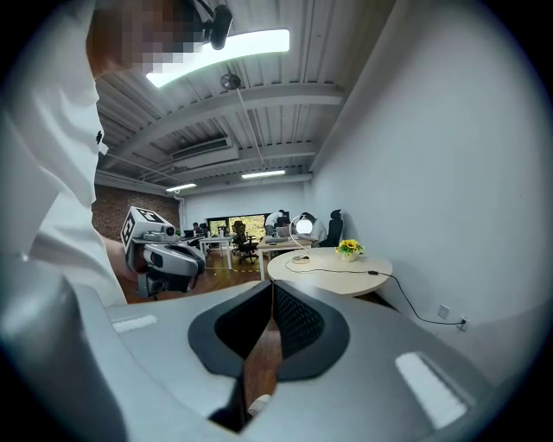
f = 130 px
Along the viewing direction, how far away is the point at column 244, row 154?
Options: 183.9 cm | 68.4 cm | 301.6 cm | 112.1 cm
301.6 cm
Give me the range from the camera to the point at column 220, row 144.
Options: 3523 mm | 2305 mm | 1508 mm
2305 mm
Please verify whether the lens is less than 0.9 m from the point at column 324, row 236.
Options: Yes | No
No
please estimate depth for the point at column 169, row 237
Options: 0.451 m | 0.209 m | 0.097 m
0.209 m
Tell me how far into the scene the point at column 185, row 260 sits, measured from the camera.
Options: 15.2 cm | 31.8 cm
15.2 cm
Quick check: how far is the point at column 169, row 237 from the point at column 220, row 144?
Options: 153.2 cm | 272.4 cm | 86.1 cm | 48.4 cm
272.4 cm
